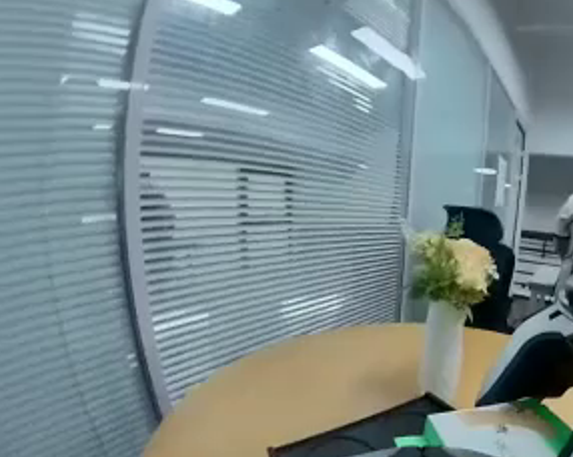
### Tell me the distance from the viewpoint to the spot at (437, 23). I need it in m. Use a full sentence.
Measured from the camera, the spot at (437, 23) is 1.36 m away.

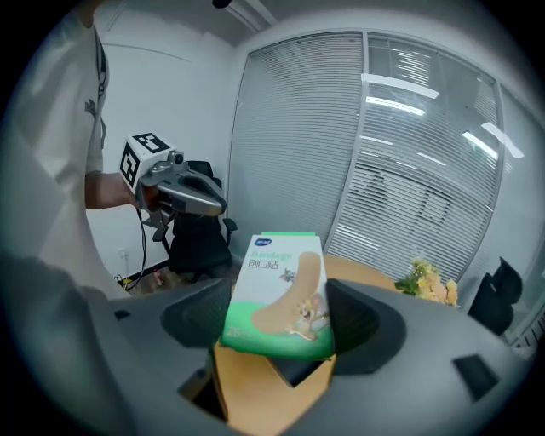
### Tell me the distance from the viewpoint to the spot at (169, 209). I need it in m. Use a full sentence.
Measured from the camera, the spot at (169, 209) is 0.18 m away.

